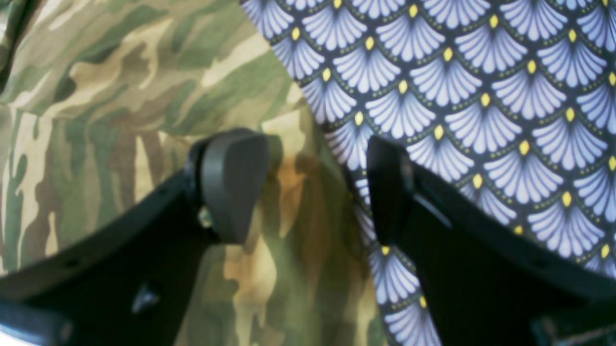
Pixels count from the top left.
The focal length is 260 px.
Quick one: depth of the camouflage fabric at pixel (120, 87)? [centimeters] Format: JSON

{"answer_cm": 14.0}

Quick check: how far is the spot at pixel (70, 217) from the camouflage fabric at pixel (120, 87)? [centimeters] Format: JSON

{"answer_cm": 7.5}

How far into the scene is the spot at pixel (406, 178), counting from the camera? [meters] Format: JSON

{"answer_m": 0.079}

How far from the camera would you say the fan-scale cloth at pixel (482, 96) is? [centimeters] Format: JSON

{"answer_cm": 13.6}

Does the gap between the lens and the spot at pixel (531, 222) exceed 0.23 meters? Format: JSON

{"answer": false}

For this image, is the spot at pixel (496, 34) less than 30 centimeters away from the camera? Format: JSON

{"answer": true}

